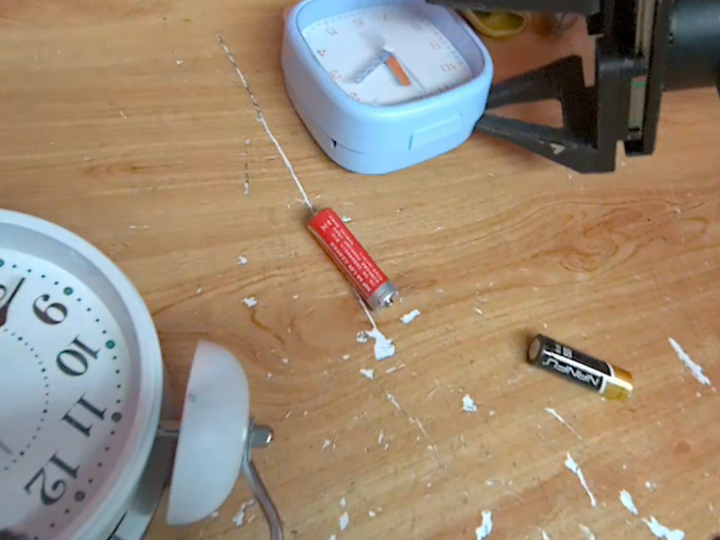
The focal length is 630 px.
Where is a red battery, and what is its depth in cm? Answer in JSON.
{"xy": [331, 232], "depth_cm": 27.7}
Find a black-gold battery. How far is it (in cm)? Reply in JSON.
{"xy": [552, 354], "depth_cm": 28.5}
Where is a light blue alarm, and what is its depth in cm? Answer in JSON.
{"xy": [388, 63], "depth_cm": 31.4}
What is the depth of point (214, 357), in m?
0.187
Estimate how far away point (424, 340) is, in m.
0.279
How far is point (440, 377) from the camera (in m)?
0.271
